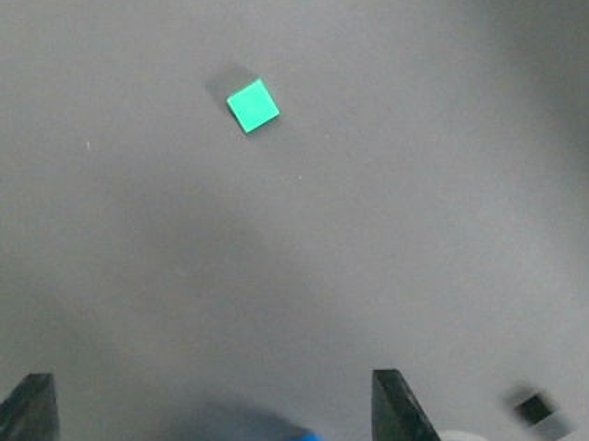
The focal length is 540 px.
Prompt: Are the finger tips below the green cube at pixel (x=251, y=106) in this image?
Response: yes

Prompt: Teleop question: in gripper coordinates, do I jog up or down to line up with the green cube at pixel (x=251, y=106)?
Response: up

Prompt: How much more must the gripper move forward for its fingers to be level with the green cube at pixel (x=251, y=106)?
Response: 36.4 centimeters

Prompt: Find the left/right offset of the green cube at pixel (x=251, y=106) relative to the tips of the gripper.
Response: right: 1.1 centimeters

